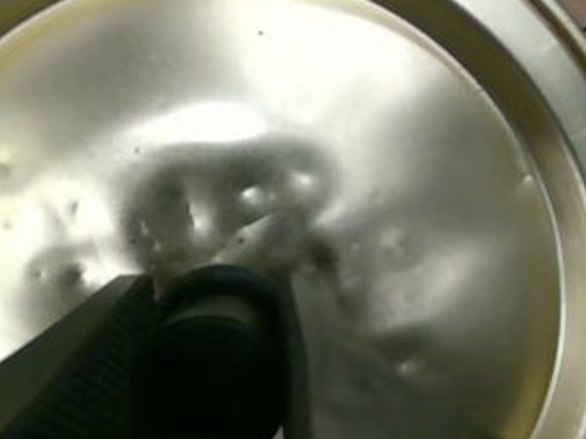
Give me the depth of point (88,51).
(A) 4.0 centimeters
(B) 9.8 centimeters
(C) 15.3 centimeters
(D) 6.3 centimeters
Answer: (C) 15.3 centimeters
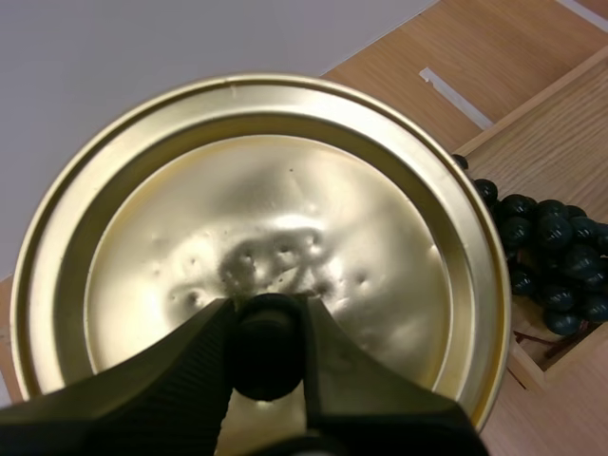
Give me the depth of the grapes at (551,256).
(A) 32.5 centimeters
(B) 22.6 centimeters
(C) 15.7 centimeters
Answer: (B) 22.6 centimeters
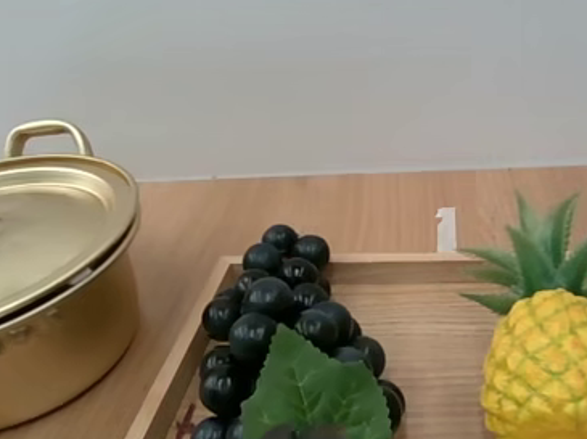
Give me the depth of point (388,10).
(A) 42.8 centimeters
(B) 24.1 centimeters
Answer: (A) 42.8 centimeters
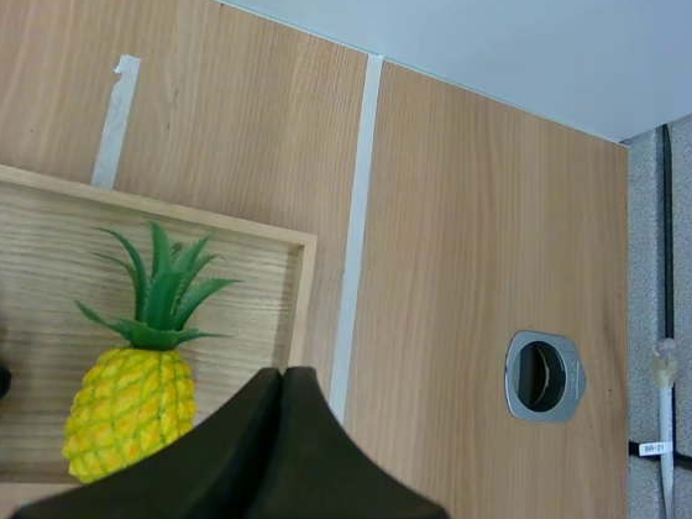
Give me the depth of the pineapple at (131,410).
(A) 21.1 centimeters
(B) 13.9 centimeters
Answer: (A) 21.1 centimeters
